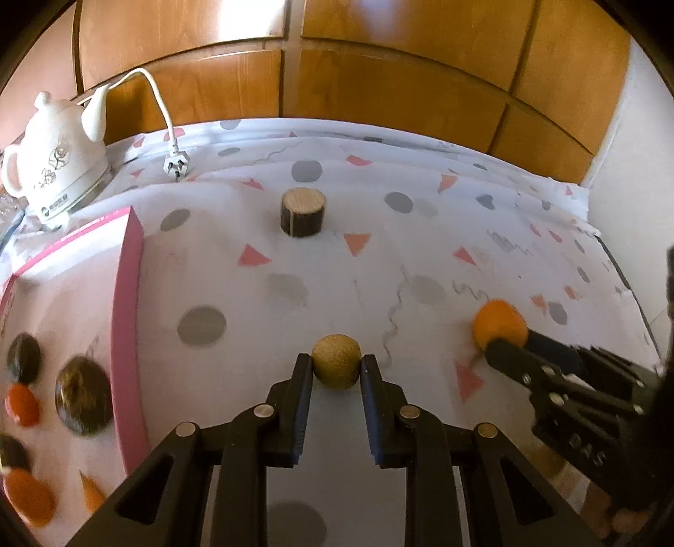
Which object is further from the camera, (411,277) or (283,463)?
(411,277)

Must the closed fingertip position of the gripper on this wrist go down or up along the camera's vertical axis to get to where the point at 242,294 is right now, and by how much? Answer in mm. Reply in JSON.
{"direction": "up", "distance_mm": 34}

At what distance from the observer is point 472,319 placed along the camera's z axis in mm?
172

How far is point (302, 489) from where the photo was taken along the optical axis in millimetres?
93

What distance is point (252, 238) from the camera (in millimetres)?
188

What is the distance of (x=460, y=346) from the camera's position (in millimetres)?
156

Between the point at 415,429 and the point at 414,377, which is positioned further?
the point at 414,377

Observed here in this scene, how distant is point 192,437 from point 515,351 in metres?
0.16

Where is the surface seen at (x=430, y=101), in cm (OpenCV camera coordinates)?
(15.5, -31.2, 31.4)

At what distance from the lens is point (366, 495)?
94mm

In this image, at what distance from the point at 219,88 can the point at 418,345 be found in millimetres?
418

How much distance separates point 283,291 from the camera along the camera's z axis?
16.2 cm

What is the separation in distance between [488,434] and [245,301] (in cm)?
14.3

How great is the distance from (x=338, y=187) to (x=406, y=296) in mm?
138

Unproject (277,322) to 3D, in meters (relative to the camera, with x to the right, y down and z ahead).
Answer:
(-0.033, 0.017, 0.148)

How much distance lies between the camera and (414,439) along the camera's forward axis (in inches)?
2.60

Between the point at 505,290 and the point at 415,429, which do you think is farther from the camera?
the point at 505,290

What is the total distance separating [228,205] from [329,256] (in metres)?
0.10

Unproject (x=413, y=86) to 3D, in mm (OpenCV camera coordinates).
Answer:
(124, -323, 296)

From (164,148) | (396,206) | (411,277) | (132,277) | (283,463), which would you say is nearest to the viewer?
(283,463)

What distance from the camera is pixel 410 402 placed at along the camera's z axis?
0.13 meters

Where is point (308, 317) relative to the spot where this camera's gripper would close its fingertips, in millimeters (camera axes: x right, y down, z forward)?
(-15, -20, 23)

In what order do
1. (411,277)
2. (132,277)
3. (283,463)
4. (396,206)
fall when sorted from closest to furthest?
(283,463) < (132,277) < (411,277) < (396,206)

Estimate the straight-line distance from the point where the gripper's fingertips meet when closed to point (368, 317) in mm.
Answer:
41

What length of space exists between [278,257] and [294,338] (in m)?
0.07

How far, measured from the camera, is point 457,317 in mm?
171

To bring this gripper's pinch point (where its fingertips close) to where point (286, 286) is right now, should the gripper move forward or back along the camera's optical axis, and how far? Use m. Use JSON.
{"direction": "forward", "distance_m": 0.034}
